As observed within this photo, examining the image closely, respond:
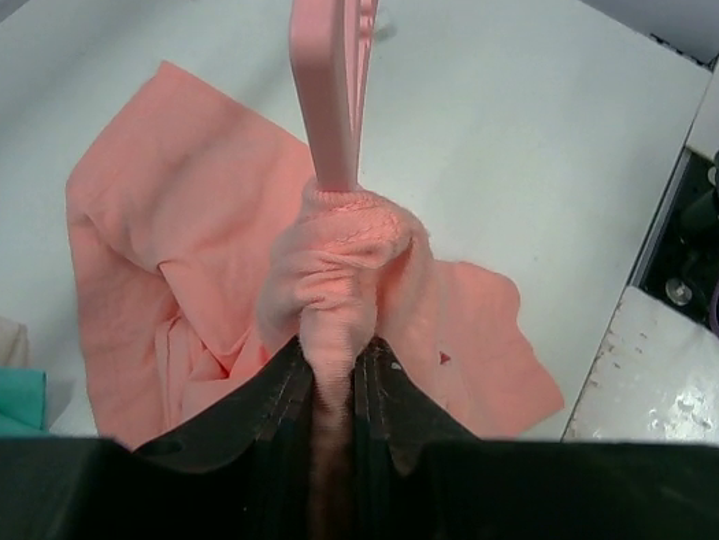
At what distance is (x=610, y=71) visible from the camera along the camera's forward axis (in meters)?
0.655

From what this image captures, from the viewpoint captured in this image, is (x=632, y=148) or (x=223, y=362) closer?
(x=223, y=362)

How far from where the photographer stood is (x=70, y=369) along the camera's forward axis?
1.448 feet

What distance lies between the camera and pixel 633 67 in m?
0.664

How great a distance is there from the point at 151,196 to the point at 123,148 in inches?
2.35

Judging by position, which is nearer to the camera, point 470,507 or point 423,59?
point 470,507

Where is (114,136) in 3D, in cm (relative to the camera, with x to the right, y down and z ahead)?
(-24.1, -13.1, 52.6)

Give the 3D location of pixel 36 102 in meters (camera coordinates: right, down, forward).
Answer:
(-0.322, -0.167, 0.532)

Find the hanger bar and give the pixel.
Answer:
(333,73)

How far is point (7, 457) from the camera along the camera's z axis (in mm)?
33

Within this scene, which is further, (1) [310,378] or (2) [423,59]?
(2) [423,59]

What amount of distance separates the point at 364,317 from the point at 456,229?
43.9 cm

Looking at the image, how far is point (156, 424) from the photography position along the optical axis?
435mm

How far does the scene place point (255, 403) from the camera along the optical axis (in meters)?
0.093

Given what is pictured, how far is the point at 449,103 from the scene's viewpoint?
0.603 meters

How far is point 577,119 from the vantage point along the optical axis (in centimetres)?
62.0

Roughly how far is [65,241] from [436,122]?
391 millimetres

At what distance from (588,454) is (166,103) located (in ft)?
1.920
